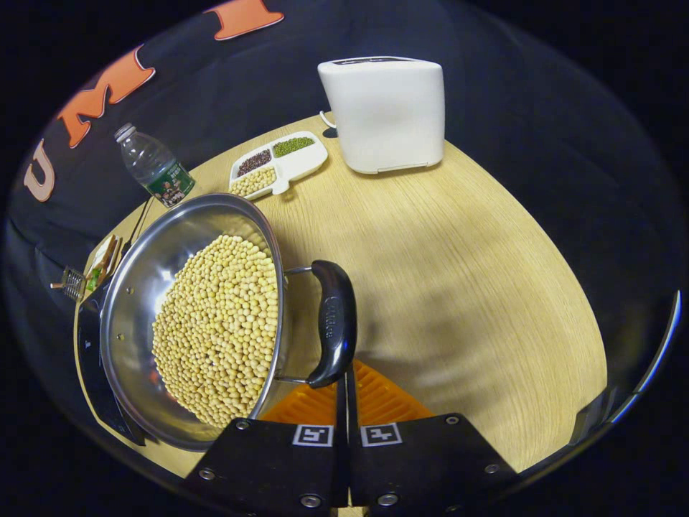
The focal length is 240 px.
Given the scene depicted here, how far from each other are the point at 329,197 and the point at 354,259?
9.4 centimetres

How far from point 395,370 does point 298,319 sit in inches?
3.48

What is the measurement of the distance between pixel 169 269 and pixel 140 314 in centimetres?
8.0

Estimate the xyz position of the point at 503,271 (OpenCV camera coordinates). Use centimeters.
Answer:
(13.2, 0.9, 16.5)

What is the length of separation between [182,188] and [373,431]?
315 millimetres

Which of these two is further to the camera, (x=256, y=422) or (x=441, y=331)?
(x=441, y=331)

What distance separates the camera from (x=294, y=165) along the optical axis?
279 millimetres

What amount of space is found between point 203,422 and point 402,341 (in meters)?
0.197

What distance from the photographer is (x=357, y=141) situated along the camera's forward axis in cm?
20.9

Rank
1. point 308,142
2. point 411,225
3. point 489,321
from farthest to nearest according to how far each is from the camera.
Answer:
point 308,142, point 411,225, point 489,321

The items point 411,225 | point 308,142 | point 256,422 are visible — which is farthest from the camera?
point 308,142

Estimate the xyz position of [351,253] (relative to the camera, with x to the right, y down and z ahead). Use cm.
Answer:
(0.6, -0.5, 20.4)

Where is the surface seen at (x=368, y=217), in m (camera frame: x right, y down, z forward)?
(0.023, -0.044, 0.222)

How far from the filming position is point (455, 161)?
24.6cm

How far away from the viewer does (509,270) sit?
164 mm

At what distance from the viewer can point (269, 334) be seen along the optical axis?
17.2cm

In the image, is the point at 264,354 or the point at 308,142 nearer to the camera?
the point at 264,354

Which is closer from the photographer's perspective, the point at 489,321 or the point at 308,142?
the point at 489,321

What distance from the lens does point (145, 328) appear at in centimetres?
20.5

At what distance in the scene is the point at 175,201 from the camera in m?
0.231

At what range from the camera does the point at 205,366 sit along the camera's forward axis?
168mm

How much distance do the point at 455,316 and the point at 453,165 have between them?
0.658 ft

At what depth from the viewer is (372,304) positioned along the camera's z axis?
176 mm
